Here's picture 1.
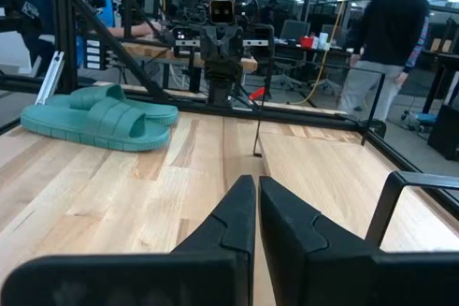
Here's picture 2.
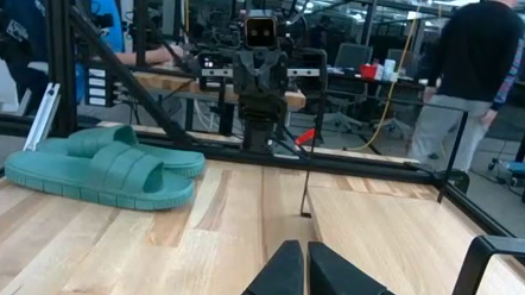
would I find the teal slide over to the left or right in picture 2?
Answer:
left
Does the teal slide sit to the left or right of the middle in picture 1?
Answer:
left
